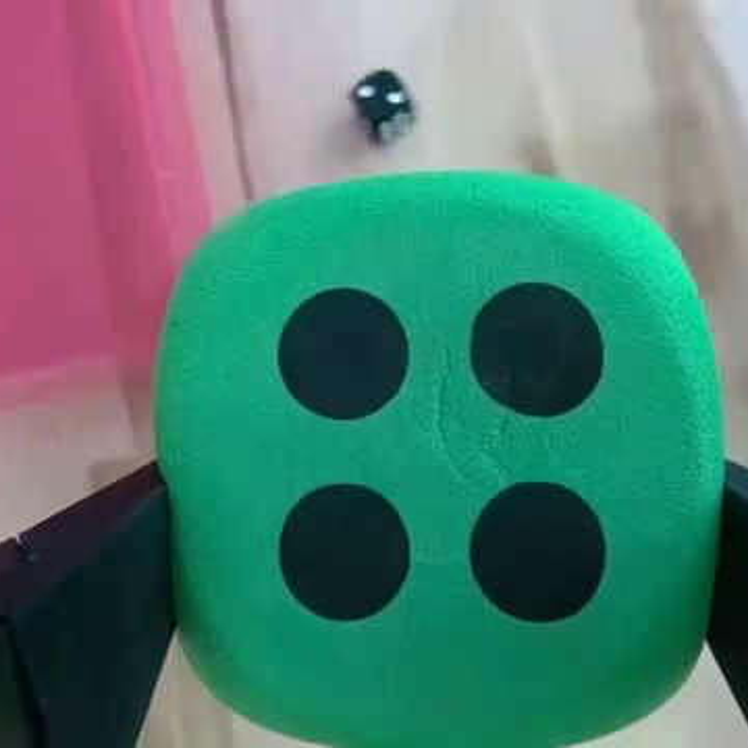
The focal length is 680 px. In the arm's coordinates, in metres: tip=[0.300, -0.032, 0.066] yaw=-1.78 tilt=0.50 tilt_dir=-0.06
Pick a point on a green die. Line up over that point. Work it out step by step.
Green die: at (439, 418)
Spot straight below the gripper: (443, 487)
Error right in the picture: about -0.001 m
Error up in the picture: about 0.009 m
Picture right, in the arm's axes = (cos(yaw), sin(yaw)) = (cos(-1.78), sin(-1.78)) = (-0.208, -0.978)
Picture up, in the arm's axes = (-sin(yaw), cos(yaw)) = (0.978, -0.208)
Move = error right * picture right + error up * picture up = -0.001 * (-0.208, -0.978) + 0.009 * (0.978, -0.208) = (0.009, -0.001) m
New position = tip + move = (0.300, -0.032) + (0.009, -0.001) = (0.309, -0.033) m
Distance to move = sqrt(0.009^2 + (-0.001)^2) = 0.009 m
Already lined up (within 0.02 m)? 0.009 < 0.02, so yes
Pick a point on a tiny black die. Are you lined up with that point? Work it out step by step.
Tiny black die: at (385, 107)
Spot straight below the gripper: (443, 487)
Error right in the picture: about -0.014 m
Error up in the picture: about 0.098 m
Picture right, in the arm's axes = (cos(yaw), sin(yaw)) = (cos(-1.78), sin(-1.78)) = (-0.208, -0.978)
Picture up, in the arm's axes = (-sin(yaw), cos(yaw)) = (0.978, -0.208)
Move = error right * picture right + error up * picture up = -0.014 * (-0.208, -0.978) + 0.098 * (0.978, -0.208) = (0.099, -0.007) m
New position = tip + move = (0.300, -0.032) + (0.099, -0.007) = (0.399, -0.039) m
Distance to move = sqrt(0.099^2 + (-0.007)^2) = 0.099 m
Lined up (within 0.02 m)? 0.099 >= 0.02, so no
